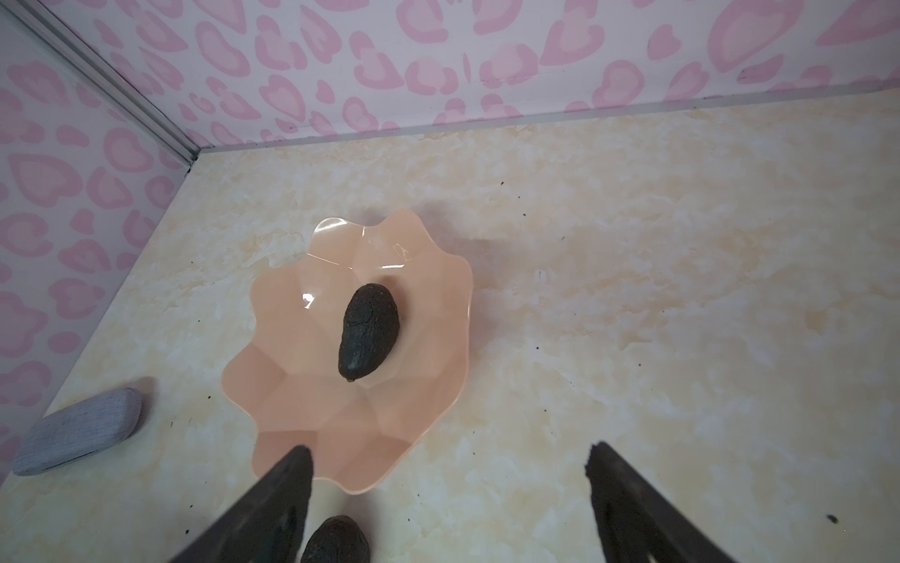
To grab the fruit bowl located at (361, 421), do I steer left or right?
Left.

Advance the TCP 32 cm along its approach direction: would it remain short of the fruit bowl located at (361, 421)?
No.

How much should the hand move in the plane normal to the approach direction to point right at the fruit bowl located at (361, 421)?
Left 7.9 cm, down 15.8 cm.

